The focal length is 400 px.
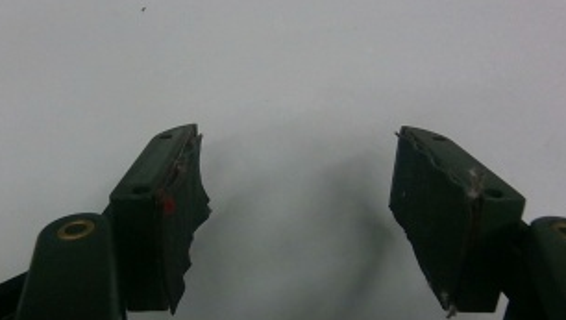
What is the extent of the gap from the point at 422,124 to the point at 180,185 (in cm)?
8.3

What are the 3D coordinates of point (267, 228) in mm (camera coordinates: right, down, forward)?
(-5, 19, 111)

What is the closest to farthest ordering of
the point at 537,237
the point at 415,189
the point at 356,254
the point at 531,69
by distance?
the point at 537,237, the point at 415,189, the point at 356,254, the point at 531,69

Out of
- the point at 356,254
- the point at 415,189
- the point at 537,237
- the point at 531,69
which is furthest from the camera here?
the point at 531,69

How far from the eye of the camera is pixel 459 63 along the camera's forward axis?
0.463 ft

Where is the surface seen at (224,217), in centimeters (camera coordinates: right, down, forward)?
(-1.6, 1.6, 11.2)

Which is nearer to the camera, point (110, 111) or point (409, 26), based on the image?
point (110, 111)

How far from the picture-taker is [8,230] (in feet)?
0.355

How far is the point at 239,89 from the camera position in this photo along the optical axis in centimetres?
13.3

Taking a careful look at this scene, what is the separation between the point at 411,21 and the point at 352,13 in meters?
0.022

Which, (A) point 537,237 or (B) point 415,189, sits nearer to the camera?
(A) point 537,237

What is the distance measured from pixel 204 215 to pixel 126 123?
4.2cm

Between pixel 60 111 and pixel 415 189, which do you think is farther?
pixel 60 111

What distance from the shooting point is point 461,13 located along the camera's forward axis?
0.506 feet

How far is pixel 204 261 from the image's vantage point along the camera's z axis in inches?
4.19

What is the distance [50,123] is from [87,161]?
0.069 feet

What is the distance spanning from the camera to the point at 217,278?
0.104 metres

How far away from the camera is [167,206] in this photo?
0.069 meters

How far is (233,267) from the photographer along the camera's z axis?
106mm

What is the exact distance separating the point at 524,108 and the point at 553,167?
2.2 centimetres

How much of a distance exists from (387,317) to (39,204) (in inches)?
3.94

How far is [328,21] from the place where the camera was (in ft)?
0.495

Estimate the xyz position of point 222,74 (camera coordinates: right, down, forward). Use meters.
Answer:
(-0.021, -0.029, 0.137)
